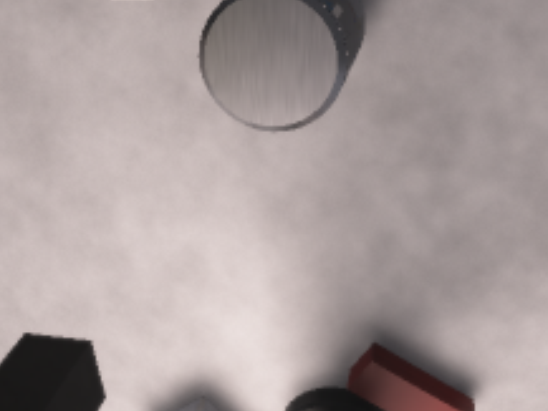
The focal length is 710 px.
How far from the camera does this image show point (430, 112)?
441mm

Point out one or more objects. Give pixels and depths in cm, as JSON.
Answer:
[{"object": "block", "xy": [410, 394], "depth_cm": 50.5}, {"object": "can", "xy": [281, 46], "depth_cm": 33.2}]

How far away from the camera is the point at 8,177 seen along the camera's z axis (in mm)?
529

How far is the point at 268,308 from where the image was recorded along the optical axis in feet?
1.727

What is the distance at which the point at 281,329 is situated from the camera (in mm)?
532

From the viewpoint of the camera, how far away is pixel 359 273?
0.499 metres
